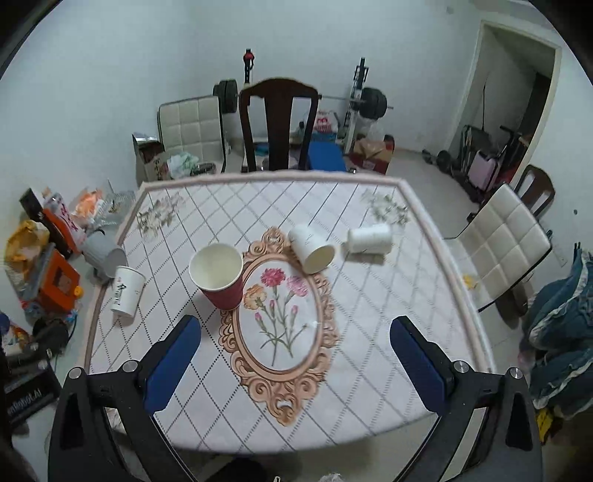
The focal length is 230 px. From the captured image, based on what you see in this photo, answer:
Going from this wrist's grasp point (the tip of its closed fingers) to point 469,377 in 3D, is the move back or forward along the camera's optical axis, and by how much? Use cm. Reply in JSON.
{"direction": "back", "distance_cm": 7.1}

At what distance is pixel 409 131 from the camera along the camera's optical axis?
2284 millimetres

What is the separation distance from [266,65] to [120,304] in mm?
2223

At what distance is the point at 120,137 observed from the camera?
2.447 ft

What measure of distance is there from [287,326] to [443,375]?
1.184 feet

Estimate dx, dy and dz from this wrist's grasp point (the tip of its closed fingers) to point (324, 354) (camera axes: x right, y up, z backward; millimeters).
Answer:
(52, -145, -247)

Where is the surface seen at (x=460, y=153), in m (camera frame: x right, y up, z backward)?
(2.254, 1.340, -2.289)

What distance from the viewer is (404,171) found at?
2287mm

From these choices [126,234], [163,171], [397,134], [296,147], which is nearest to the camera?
[126,234]

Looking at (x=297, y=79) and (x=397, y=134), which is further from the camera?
(x=397, y=134)

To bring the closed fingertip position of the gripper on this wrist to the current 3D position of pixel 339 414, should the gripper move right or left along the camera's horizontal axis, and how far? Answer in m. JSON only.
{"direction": "right", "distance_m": 0.074}

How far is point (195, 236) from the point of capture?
52.3cm

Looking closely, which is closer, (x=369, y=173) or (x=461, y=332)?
(x=461, y=332)

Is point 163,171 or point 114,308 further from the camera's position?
point 163,171

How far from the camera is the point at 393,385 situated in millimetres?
338

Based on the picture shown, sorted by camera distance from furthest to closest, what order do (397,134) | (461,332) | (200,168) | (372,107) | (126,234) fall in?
(397,134), (372,107), (200,168), (126,234), (461,332)

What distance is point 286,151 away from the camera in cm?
124.1

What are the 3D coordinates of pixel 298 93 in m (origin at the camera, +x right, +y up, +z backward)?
(0.023, 0.855, -1.022)

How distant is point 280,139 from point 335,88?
1.308 m

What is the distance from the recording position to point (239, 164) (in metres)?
2.040

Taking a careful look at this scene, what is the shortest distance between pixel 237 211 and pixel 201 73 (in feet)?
6.463

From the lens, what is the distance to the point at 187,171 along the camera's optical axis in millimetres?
1172

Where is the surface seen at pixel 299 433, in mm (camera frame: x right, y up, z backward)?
(7, -294, -284)

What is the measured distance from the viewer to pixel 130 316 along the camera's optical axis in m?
0.364

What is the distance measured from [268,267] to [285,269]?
0.115 ft

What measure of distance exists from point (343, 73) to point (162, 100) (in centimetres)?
169.3

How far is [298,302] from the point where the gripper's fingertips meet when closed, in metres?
0.315
